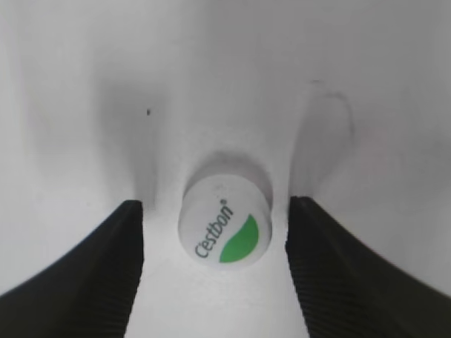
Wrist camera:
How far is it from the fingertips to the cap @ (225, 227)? Something like 0.011 metres.
